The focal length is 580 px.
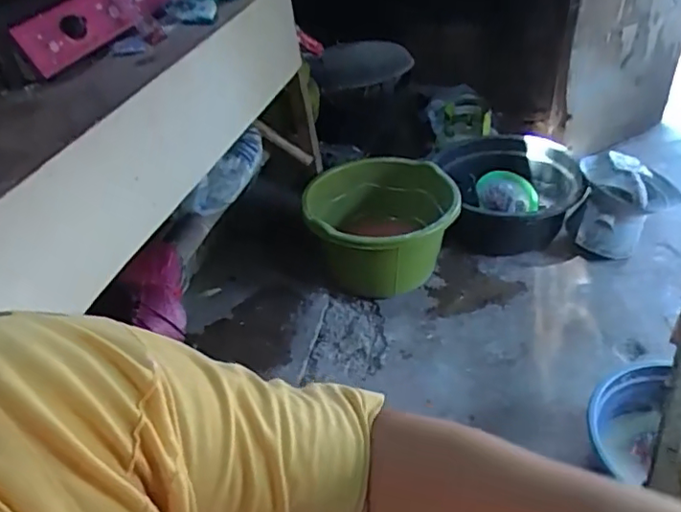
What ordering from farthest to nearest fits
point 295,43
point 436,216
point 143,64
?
point 436,216 → point 295,43 → point 143,64

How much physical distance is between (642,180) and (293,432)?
6.102 feet

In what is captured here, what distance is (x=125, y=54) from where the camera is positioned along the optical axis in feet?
4.032

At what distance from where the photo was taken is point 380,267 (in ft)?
5.947

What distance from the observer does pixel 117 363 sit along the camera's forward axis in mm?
247

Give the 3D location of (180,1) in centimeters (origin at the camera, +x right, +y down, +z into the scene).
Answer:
(-37.3, -59.3, 135.8)

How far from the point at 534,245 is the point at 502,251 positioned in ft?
0.362

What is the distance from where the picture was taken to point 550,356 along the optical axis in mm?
1745

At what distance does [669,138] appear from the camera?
2.460 metres

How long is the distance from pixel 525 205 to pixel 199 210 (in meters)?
1.183

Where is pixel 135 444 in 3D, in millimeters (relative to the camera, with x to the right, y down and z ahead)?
(-82, 75, 233)

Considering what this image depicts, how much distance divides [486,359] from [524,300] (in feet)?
0.774

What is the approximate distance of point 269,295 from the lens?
2038mm

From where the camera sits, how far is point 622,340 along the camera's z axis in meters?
1.718

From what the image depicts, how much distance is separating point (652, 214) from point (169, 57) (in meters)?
1.522

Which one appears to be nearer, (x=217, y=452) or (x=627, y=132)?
(x=217, y=452)

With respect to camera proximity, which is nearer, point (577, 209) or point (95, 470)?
point (95, 470)

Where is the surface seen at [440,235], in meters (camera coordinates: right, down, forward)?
(0.295, -0.061, 1.724)

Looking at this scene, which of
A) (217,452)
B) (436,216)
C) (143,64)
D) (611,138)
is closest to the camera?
(217,452)

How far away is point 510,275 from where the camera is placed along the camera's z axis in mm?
2022

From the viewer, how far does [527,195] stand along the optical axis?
2.195 m

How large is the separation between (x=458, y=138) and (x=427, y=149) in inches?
7.52

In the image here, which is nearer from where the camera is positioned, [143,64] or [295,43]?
[143,64]
